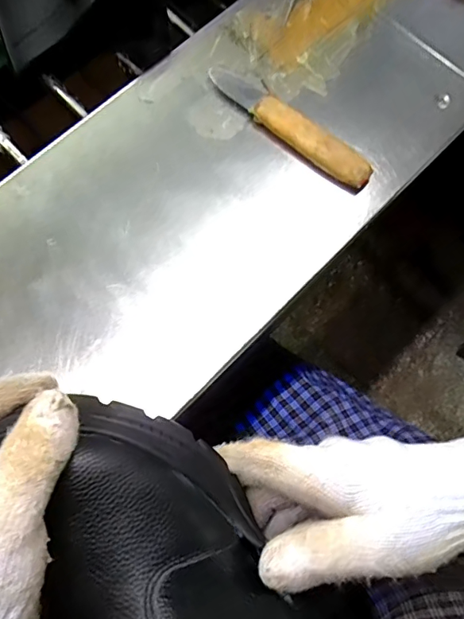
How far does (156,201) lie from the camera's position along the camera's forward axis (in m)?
0.380

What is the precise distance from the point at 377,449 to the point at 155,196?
9.89 inches

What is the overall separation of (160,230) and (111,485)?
7.98 inches

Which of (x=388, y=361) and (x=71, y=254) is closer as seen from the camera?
(x=71, y=254)

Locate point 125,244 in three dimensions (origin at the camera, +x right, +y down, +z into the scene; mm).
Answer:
(-83, -51, 370)

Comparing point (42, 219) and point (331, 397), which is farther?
point (331, 397)

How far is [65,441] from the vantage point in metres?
0.229

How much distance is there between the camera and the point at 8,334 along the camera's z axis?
0.351m

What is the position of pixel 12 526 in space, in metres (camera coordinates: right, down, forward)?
(-0.097, 0.096, 0.209)

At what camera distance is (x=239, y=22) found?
0.438m

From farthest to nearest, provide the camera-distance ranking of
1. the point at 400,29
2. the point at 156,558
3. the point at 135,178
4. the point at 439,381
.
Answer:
the point at 439,381 > the point at 400,29 > the point at 135,178 > the point at 156,558

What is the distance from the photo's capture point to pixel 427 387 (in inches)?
42.33

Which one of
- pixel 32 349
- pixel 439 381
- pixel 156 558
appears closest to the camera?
pixel 156 558

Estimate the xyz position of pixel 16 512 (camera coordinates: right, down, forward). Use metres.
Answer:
(-0.096, 0.090, 0.210)

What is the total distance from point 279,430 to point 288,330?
62.4 centimetres

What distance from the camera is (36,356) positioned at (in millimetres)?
343

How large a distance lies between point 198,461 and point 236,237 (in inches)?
7.17

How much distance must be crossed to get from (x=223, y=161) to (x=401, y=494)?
0.930 feet

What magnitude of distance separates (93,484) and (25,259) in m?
0.203

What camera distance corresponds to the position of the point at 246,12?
444mm

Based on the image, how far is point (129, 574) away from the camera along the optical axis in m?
0.230

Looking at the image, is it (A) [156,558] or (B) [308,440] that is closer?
(A) [156,558]

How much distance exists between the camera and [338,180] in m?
0.386
